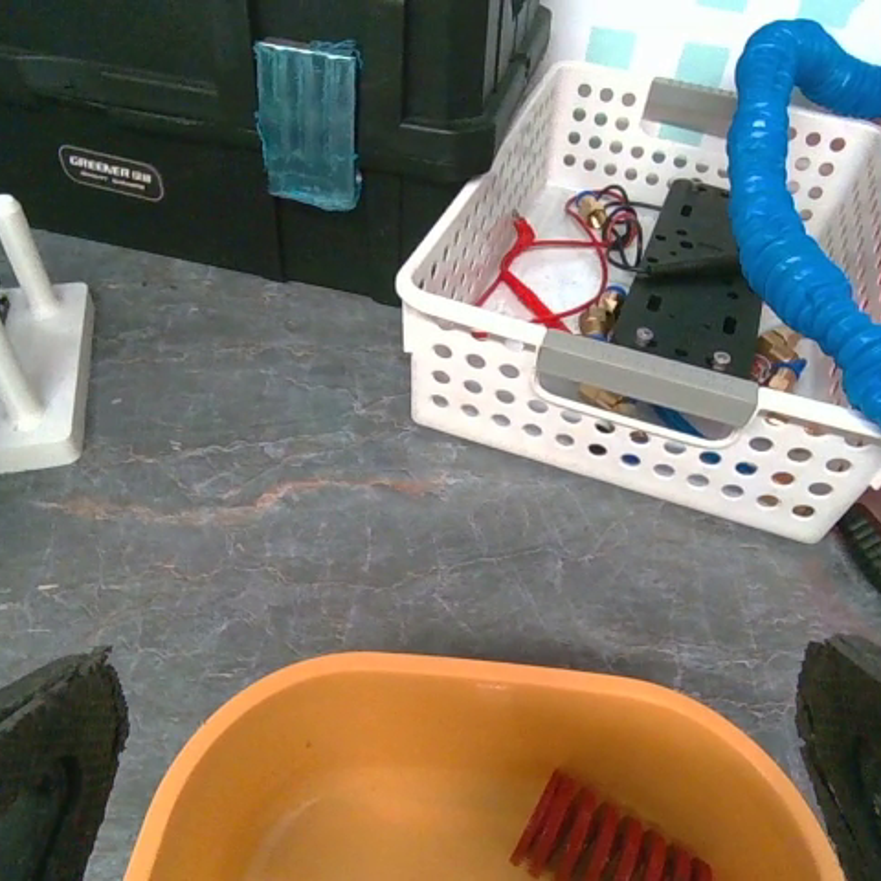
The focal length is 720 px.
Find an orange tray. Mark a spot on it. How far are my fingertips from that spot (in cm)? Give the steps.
Where the fingertips would meet: at (440, 683), depth ≈ 9.6 cm
Orange tray: at (312, 736), depth ≈ 20.4 cm
Ahead = object depth − fingertip depth = 20.4 − 9.6 = 10.8 cm
Right of the fingertips ≈ -3.6 cm
Down from the fingertips ≈ 5.3 cm
Straight-line distance = √(ahead² + right² + down²) = √(10.8² + (-3.6)² + 5.3²) = 12.6 cm
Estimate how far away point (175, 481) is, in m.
0.308
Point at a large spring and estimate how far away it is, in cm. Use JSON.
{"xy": [613, 850], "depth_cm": 19.9}
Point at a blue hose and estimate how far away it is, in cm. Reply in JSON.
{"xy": [825, 276], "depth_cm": 25.8}
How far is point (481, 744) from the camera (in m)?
0.210
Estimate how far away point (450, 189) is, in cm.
33.4
